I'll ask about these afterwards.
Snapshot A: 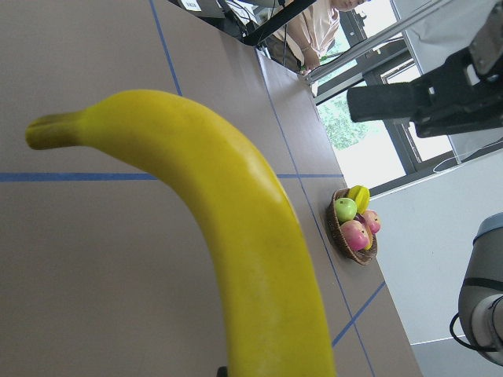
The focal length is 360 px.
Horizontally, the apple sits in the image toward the right.
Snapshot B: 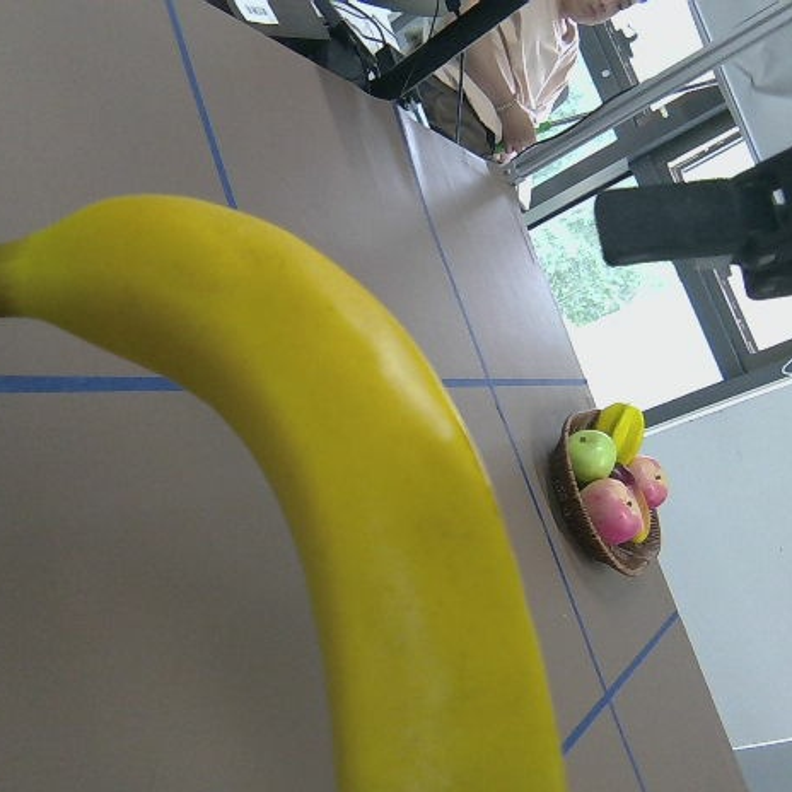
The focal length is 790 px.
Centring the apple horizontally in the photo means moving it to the left.
